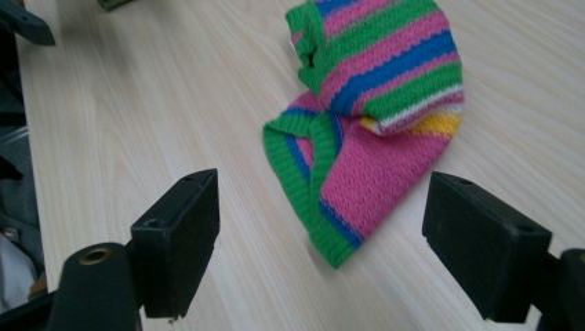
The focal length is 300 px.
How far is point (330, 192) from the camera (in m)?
0.176
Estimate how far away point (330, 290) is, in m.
0.178
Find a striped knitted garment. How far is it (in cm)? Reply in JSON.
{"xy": [358, 137], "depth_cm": 18.8}
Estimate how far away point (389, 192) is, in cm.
17.5
